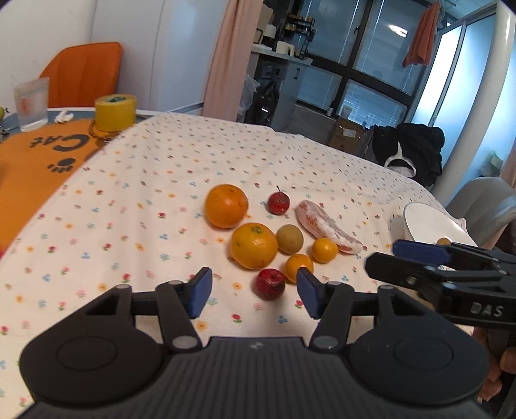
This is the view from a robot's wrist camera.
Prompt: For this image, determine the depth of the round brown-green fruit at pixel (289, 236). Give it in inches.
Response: Maybe 8.6in.

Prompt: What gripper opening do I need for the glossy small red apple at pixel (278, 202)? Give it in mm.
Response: Around 24mm, I'd say.

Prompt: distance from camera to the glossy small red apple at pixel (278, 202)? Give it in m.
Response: I'd estimate 0.261m.

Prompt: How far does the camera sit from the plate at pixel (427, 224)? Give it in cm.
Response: The camera is 31.0cm from the plate at pixel (427, 224).

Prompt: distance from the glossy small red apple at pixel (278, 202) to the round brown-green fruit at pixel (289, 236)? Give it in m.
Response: Estimated: 0.055m.

